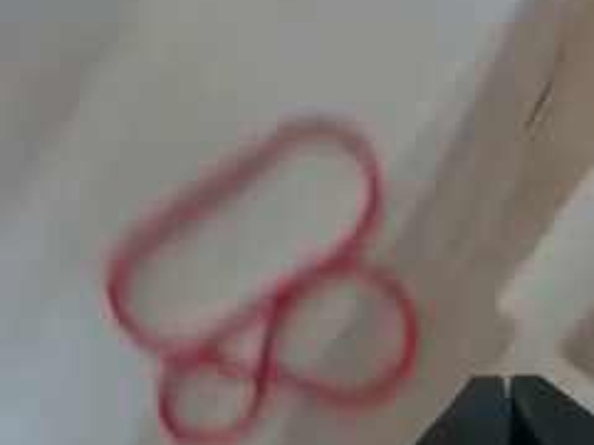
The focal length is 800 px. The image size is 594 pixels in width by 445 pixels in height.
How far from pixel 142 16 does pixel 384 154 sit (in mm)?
61

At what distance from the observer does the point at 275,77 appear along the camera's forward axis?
18.7 centimetres

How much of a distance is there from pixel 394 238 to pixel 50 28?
87mm

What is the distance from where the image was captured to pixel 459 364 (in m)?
0.205

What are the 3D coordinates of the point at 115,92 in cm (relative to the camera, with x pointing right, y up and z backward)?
(-3.7, 2.7, -18.2)

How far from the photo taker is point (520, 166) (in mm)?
200

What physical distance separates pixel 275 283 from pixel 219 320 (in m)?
0.016

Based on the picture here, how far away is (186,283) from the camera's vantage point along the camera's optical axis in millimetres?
190

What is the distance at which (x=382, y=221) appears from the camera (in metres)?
0.196

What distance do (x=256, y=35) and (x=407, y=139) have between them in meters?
0.042

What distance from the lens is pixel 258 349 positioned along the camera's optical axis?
195 mm

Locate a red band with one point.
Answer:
(261, 305)

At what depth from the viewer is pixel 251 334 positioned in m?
0.195

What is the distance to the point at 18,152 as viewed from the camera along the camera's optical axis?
18.1cm

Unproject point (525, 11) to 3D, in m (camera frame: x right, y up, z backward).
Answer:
(0.056, 0.052, -0.194)
